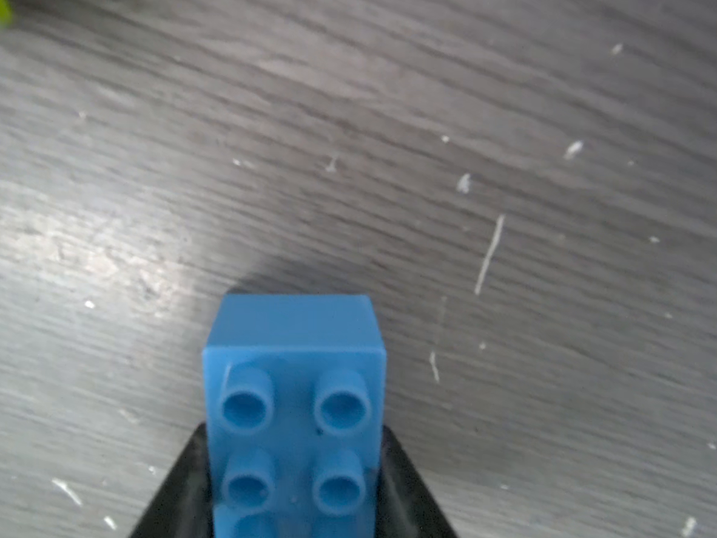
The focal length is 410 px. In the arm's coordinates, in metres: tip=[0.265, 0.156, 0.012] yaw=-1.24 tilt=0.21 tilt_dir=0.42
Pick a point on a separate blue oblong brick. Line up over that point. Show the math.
Separate blue oblong brick: at (292, 331)
Spot straight below the gripper: (335, 446)
Gap right in the picture ~ -0.008 m
Gap up in the picture ~ 0.035 m
Picture right, in the arm's axes = (cos(yaw), sin(yaw)) = (cos(-1.24), sin(-1.24)) = (0.325, -0.946)
Picture up, in the arm's axes = (-sin(yaw), cos(yaw)) = (0.946, 0.325)
Move = gap right * picture right + gap up * picture up = -0.008 * (0.325, -0.946) + 0.035 * (0.946, 0.325) = (0.031, 0.019) m
Goal = tip + move = (0.265, 0.156) + (0.031, 0.019) = (0.296, 0.175) m
Length of the move = sqrt(0.031**2 + 0.019**2) = 0.036 m
Already lined up (within 0.02 m)? 0.036 >= 0.02, so no
